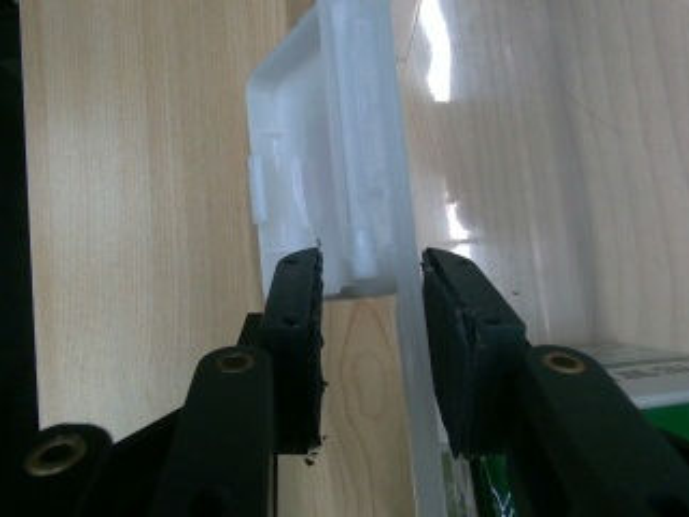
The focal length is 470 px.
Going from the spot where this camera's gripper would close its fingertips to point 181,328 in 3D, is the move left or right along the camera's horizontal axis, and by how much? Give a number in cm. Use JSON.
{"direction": "left", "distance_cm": 7.0}

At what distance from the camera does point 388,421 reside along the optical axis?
17.7cm

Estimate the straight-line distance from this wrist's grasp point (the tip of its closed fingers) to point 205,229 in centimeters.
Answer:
9.6

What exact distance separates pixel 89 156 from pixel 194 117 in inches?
1.82

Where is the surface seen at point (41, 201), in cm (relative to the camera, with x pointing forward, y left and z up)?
(18.6, 12.3, 2.3)

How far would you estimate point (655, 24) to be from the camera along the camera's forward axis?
189 millimetres

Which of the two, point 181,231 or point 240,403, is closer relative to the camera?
point 240,403

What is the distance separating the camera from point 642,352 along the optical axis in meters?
0.17

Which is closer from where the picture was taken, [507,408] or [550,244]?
[507,408]

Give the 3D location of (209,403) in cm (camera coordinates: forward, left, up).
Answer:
(6.1, 1.8, -1.9)

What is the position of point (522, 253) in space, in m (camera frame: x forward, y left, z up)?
(0.181, -0.068, 0.002)

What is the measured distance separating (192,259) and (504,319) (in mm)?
139

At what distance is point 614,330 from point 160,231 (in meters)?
0.18

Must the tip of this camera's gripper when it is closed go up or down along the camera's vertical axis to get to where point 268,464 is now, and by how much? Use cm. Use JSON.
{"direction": "down", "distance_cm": 1.7}

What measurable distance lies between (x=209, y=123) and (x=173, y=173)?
0.03m

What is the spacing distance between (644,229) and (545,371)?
14.4 cm

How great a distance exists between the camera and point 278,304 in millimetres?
82

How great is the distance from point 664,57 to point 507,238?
3.81 inches

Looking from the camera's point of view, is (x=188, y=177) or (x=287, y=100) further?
(x=188, y=177)

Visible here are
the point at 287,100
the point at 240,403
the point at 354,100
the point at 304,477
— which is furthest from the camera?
the point at 304,477

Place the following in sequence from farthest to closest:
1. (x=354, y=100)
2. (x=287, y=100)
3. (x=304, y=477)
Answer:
(x=304, y=477) → (x=287, y=100) → (x=354, y=100)

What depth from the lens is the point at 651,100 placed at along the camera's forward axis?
0.611 feet

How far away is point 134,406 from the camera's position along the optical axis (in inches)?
7.03

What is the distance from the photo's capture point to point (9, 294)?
0.695ft

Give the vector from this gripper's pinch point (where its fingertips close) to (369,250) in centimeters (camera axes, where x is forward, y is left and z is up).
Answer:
(-2.9, 0.2, 0.8)

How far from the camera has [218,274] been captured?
18.3 cm

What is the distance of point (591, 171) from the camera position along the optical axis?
0.603 feet
